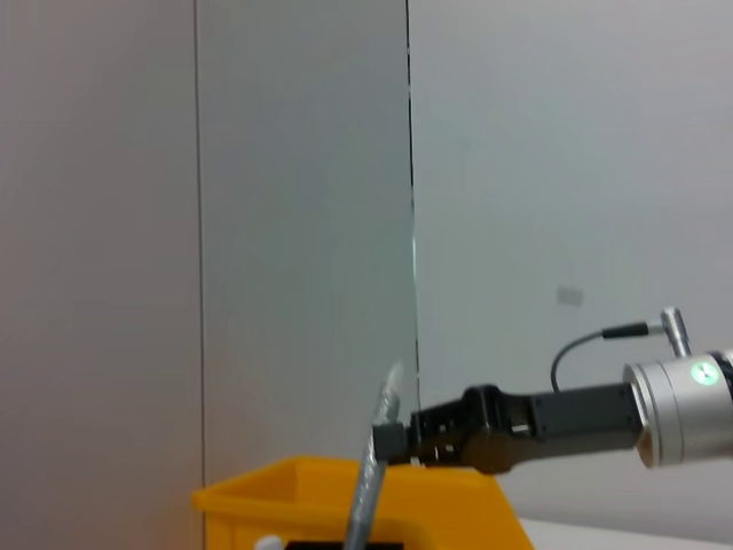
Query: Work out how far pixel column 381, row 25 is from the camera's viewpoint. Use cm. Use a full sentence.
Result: Pixel column 381, row 25 appears at a camera distance of 89.9 cm.
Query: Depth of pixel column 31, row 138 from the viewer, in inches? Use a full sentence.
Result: The distance between the lens and pixel column 31, row 138 is 17.8 in.
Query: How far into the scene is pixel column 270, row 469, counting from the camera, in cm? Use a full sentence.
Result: Pixel column 270, row 469 is at a depth of 58.5 cm.
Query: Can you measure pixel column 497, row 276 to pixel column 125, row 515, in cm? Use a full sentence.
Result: distance from pixel column 497, row 276 to pixel column 125, row 515 is roughly 53.9 cm
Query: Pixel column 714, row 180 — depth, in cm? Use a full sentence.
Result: Seen from the camera, pixel column 714, row 180 lies at a depth of 77.6 cm.
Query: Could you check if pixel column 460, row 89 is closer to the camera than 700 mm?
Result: Nope.
